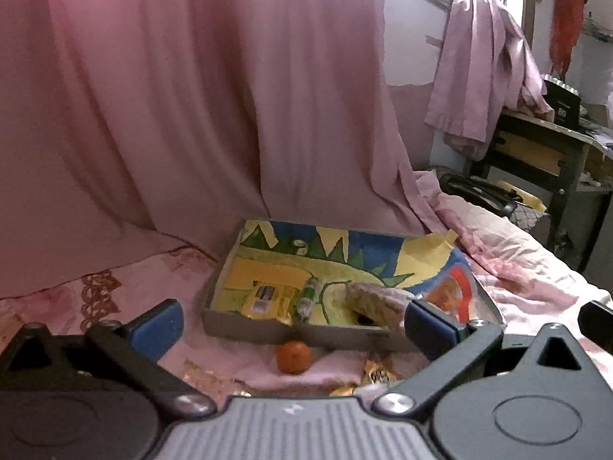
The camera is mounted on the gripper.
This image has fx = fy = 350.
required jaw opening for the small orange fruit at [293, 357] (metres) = 0.037
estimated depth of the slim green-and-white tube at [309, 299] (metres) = 0.358
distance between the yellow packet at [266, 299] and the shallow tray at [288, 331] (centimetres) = 4.7
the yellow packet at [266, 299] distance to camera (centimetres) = 37.2
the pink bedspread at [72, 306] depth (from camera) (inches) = 12.8
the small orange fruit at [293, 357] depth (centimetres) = 31.6
